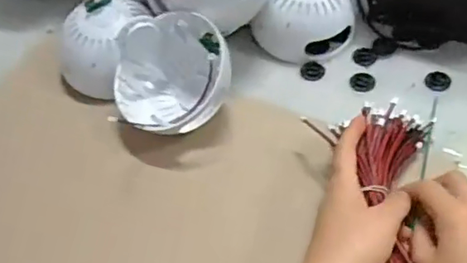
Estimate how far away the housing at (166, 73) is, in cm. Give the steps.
Edges: (172, 11), (172, 135)
Real size ~ 11.8 cm
Apparent size = 135 - 11 = 124 px
Focal length ~ 550 px
Depth = focal length * real size / apparent size = 550 * 11.8 / 124 = 52.3 cm
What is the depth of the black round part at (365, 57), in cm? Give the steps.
Edges: (352, 57), (377, 57)
Real size ~ 2.7 cm
Apparent size = 377 - 352 = 25 px
Depth = focal length * real size / apparent size = 550 * 2.7 / 25 = 59.4 cm
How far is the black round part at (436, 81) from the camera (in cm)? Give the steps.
Edges: (424, 81), (451, 81)
Real size ~ 2.8 cm
Apparent size = 451 - 424 = 27 px
Depth = focal length * real size / apparent size = 550 * 2.8 / 27 = 57.0 cm
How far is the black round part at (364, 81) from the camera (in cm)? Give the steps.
Edges: (349, 82), (375, 82)
Real size ~ 2.7 cm
Apparent size = 375 - 349 = 26 px
Depth = focal length * real size / apparent size = 550 * 2.7 / 26 = 57.1 cm
